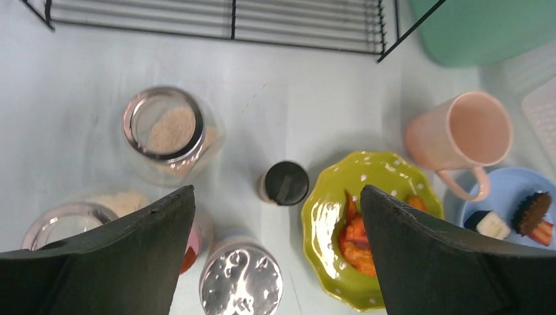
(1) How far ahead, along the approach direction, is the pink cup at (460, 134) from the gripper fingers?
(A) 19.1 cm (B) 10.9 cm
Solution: A
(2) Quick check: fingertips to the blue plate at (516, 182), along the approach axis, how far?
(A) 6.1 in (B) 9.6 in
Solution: A
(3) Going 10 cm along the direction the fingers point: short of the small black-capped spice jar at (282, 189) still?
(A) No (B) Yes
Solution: A
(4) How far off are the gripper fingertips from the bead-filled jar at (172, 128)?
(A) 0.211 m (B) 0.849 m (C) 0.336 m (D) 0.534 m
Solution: A
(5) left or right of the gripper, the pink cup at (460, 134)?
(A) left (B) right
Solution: B
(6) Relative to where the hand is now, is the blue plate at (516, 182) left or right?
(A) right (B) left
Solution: A
